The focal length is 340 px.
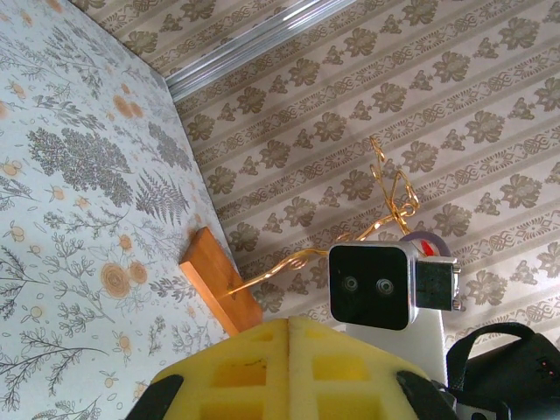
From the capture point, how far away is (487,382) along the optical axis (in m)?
0.198

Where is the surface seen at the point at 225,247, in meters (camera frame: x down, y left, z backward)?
(0.073, 0.115, -0.682)

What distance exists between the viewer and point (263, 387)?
0.061 meters

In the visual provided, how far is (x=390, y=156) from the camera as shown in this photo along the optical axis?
2.299ft

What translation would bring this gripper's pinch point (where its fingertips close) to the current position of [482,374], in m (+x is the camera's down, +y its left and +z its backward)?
(0.065, -0.119, -0.110)

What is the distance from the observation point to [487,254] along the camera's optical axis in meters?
0.644

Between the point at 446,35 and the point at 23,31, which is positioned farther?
the point at 446,35

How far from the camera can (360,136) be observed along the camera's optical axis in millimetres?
718

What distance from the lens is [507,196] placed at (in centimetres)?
64.4

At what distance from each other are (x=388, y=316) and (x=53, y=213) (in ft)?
1.041

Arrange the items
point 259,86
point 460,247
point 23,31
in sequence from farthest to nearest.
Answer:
point 259,86, point 460,247, point 23,31

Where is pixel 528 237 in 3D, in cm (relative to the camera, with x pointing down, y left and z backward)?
(5.0, -45.8, -63.1)

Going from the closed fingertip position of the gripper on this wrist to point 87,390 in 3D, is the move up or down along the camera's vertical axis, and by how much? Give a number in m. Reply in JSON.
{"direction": "down", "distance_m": 0.114}

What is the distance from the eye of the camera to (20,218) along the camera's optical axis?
0.946ft

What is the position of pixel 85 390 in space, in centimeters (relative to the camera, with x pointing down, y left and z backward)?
(14.8, 16.2, -27.7)

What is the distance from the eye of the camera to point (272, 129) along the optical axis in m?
0.765

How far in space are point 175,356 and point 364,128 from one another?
0.557 m

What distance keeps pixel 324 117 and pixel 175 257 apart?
44.0cm

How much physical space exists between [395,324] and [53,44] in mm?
521

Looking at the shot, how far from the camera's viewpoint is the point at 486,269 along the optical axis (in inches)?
25.30

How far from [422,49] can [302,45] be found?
257mm

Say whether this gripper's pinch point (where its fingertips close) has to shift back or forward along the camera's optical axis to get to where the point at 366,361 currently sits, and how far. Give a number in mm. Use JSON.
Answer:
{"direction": "back", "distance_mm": 26}

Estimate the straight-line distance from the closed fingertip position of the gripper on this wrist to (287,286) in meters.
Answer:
0.641

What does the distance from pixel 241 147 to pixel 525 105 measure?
57.9 centimetres

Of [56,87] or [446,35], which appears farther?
[446,35]

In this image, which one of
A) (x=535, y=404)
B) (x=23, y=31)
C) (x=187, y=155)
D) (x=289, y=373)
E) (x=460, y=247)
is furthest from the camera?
(x=187, y=155)

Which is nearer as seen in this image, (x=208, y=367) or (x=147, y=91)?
(x=208, y=367)
